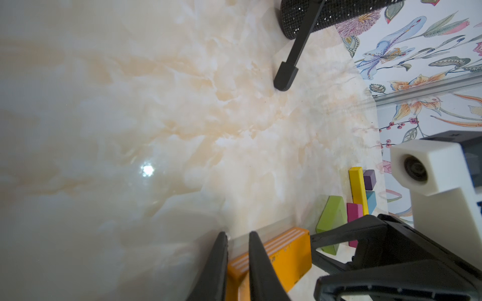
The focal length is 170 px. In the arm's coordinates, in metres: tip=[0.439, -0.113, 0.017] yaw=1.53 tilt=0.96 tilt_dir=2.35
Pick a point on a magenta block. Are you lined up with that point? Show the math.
Magenta block: pixel (354, 208)
Spot straight below the gripper: (229, 238)
Gap right in the picture ≈ 0.248 m
Gap up in the picture ≈ -0.011 m, after correcting for the viewing angle (in raw pixels, the point is above the landing spot)
Picture right, in the arm's axes = (cos(yaw), sin(yaw)) = (cos(1.53), sin(1.53)) = (0.041, 0.999)
Picture up, in the arm's axes = (-sin(yaw), cos(yaw)) = (-0.999, 0.041)
Move = gap right * picture right + gap up * picture up = 0.248 * (0.041, 0.999) + (-0.011) * (-0.999, 0.041) = (0.021, 0.247) m
Target = tip + move = (0.439, -0.113) + (0.021, 0.247) = (0.460, 0.134) m
Length of the move = sqrt(0.021^2 + 0.247^2) = 0.248 m
Lined up (within 0.02 m)? 0.248 >= 0.02, so no
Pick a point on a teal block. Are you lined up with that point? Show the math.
Teal block: pixel (374, 198)
Spot straight below the gripper: (229, 238)
Gap right in the picture ≈ 0.395 m
Gap up in the picture ≈ -0.006 m, after correcting for the viewing angle (in raw pixels, the point is above the landing spot)
Picture right, in the arm's axes = (cos(yaw), sin(yaw)) = (cos(1.53), sin(1.53)) = (0.041, 0.999)
Picture up, in the arm's axes = (-sin(yaw), cos(yaw)) = (-0.999, 0.041)
Move = gap right * picture right + gap up * picture up = 0.395 * (0.041, 0.999) + (-0.006) * (-0.999, 0.041) = (0.022, 0.394) m
Target = tip + move = (0.439, -0.113) + (0.022, 0.394) = (0.461, 0.281) m
Length of the move = sqrt(0.022^2 + 0.394^2) = 0.395 m
Lined up (within 0.02 m)? 0.395 >= 0.02, so no
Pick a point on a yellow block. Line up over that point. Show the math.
Yellow block: pixel (355, 171)
Spot straight below the gripper: (229, 238)
Gap right in the picture ≈ 0.278 m
Gap up in the picture ≈ 0.043 m
Picture right, in the arm's axes = (cos(yaw), sin(yaw)) = (cos(1.53), sin(1.53)) = (0.041, 0.999)
Picture up, in the arm's axes = (-sin(yaw), cos(yaw)) = (-0.999, 0.041)
Move = gap right * picture right + gap up * picture up = 0.278 * (0.041, 0.999) + 0.043 * (-0.999, 0.041) = (-0.032, 0.279) m
Target = tip + move = (0.439, -0.113) + (-0.032, 0.279) = (0.407, 0.166) m
Length of the move = sqrt((-0.032)^2 + 0.279^2) = 0.281 m
Already lined up (within 0.02 m)? 0.281 >= 0.02, so no
